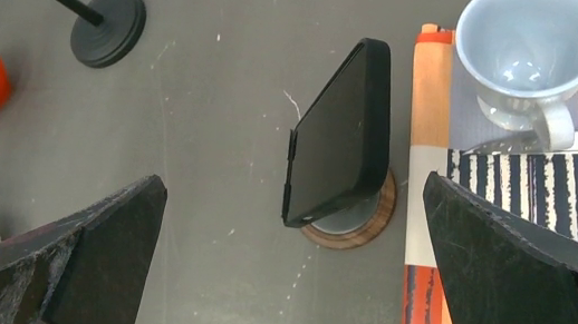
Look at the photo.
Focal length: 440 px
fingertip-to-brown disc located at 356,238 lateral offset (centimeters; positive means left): -4
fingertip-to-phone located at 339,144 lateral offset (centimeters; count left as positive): -2
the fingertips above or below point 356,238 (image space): above
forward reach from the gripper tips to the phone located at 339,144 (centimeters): 5
